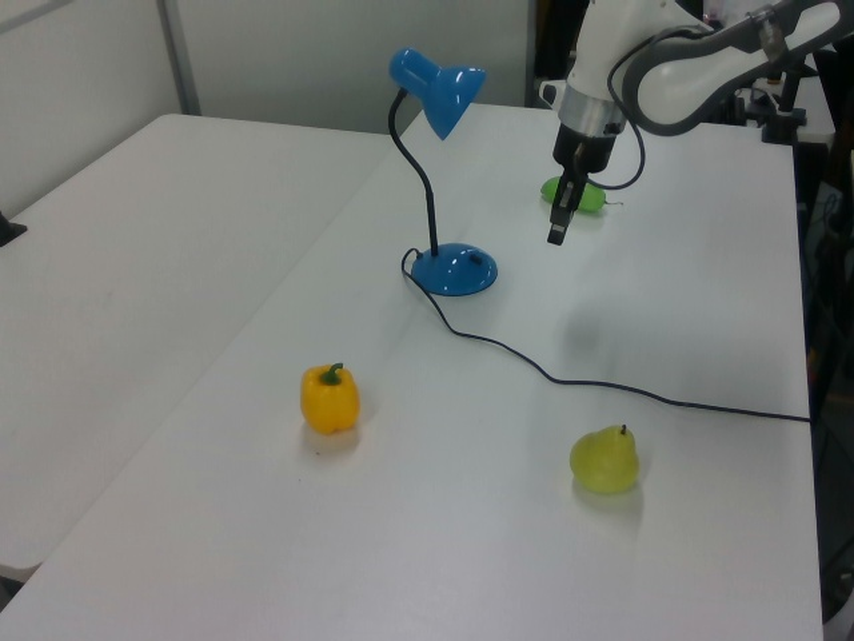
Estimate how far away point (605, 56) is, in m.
0.97
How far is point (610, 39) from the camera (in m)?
0.95
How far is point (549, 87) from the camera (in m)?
1.07
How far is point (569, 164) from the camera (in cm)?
106.4
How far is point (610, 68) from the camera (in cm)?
97.4
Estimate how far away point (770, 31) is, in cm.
83.2
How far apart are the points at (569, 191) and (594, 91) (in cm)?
13.7
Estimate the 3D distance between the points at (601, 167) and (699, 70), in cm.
22.3
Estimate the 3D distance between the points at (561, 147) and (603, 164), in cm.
6.1
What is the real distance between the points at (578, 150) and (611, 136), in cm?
5.3
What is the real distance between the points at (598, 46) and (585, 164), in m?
0.15
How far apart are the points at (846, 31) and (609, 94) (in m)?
0.27
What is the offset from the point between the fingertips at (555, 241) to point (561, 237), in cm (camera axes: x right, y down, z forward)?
0.5, -0.4, -1.5
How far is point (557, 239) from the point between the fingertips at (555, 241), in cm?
1.8
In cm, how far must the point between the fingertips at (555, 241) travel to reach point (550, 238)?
1.8
